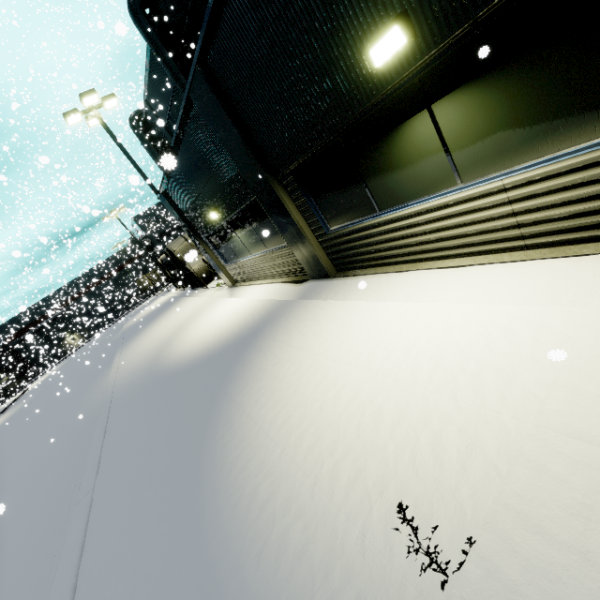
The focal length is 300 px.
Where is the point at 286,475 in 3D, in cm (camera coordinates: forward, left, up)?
(290, 13, -170)

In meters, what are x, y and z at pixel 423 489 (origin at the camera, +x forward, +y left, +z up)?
(2.10, -0.86, -1.33)

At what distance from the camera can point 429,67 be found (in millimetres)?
3355

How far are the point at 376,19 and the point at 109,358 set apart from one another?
22428 millimetres

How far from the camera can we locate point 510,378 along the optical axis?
7.90 ft

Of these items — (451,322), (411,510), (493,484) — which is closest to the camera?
(493,484)

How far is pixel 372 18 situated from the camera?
3348mm

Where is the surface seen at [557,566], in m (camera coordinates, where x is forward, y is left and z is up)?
(1.47, -1.26, -1.30)

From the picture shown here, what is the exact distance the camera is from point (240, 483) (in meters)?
3.16

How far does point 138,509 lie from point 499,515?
408cm

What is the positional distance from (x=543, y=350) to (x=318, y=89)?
4.37 m

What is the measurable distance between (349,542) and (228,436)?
2.31 m

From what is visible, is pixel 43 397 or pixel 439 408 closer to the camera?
pixel 439 408

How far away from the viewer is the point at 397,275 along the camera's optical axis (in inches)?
212

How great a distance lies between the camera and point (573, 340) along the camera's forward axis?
2.35m

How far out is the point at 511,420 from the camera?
2129 millimetres

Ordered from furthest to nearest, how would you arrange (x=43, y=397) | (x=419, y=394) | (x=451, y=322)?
(x=43, y=397)
(x=451, y=322)
(x=419, y=394)

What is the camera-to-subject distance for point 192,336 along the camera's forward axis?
10.0 meters

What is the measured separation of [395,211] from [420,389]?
3156 mm

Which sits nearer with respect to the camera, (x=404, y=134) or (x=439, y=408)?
(x=439, y=408)

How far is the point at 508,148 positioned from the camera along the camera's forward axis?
11.0 feet

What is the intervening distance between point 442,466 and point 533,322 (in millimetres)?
1580
